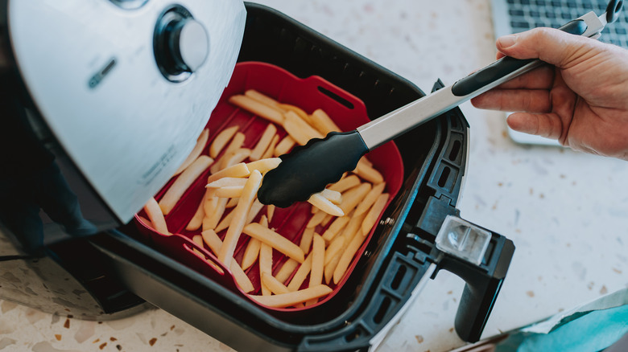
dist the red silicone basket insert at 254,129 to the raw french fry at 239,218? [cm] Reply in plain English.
The actual distance between the red silicone basket insert at 254,129 and the raw french fry at 239,218 is close to 12.7 cm.
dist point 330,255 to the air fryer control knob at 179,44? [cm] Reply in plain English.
The actual distance between point 330,255 and the air fryer control knob at 179,44 is close to 21.1 cm.
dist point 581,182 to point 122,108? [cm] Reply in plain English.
The actual distance between point 581,182 and point 122,108 is close to 46.1 cm.
